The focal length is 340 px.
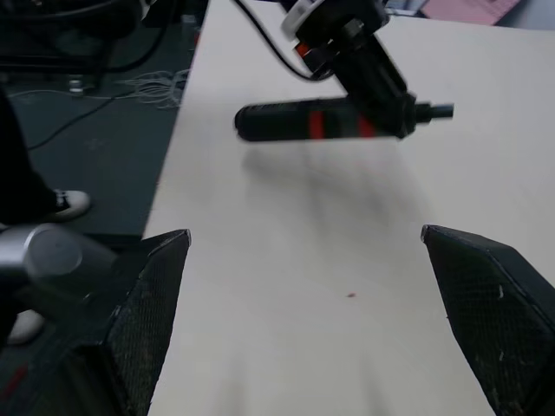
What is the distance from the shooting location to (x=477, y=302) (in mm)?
76

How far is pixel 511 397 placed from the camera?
0.066 metres

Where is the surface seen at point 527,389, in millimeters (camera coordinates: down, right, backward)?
(32, 45, -62)

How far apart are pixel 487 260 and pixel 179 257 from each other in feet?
0.248

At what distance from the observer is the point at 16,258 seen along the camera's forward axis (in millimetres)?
350

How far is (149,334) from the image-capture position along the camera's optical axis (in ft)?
0.235

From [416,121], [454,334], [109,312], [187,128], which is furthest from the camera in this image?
[187,128]

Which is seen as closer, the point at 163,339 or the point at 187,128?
the point at 163,339

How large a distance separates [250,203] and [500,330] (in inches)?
9.79

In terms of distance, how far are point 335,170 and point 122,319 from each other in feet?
0.999

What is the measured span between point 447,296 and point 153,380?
7.5 cm

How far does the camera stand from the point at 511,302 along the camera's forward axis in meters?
0.065

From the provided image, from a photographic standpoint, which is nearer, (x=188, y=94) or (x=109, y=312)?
(x=109, y=312)

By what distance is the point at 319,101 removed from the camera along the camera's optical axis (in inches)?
11.06

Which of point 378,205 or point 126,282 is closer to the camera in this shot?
point 126,282

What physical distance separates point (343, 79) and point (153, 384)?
0.756ft

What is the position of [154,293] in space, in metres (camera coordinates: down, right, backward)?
(0.018, -0.027, -0.075)

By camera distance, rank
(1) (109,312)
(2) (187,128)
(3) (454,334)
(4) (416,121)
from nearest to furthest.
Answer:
(1) (109,312) < (3) (454,334) < (4) (416,121) < (2) (187,128)

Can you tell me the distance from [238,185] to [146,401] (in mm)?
257

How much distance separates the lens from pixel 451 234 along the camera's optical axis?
0.292 feet

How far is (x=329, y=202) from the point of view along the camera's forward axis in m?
0.316

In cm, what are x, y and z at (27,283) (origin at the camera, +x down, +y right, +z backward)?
(7.7, -26.2, -35.3)

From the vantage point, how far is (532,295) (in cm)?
6.2
